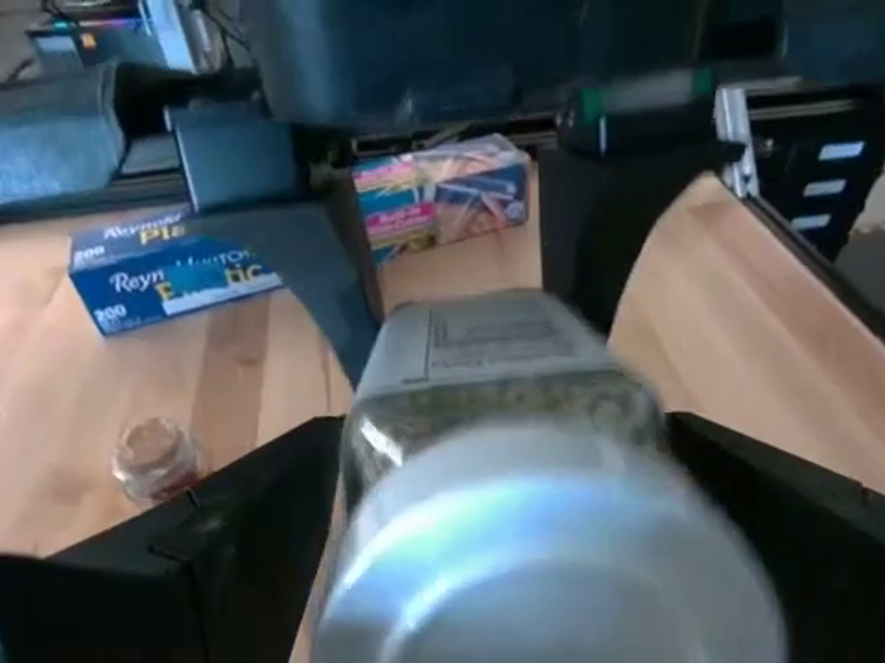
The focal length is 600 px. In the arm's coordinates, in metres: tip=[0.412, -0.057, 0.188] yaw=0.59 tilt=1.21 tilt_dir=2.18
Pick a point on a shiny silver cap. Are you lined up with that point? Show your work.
Shiny silver cap: pixel (539, 551)
Spot straight below the gripper: (494, 440)
Gap right in the picture ~ 0.002 m
Gap up in the picture ~ -0.042 m
Picture right, in the arm's axes = (cos(yaw), sin(yaw)) = (cos(0.59), sin(0.59)) = (0.831, 0.556)
Picture up, in the arm's axes = (-sin(yaw), cos(yaw)) = (-0.556, 0.831)
Move = gap right * picture right + gap up * picture up = 0.002 * (0.831, 0.556) + (-0.042) * (-0.556, 0.831) = (0.025, -0.034) m
Target = tip + move = (0.412, -0.057) + (0.025, -0.034) = (0.437, -0.091) m
Length of the move = sqrt(0.025**2 + (-0.034)**2) = 0.042 m
Lined up (within 0.02 m)? 0.042 >= 0.02, so no
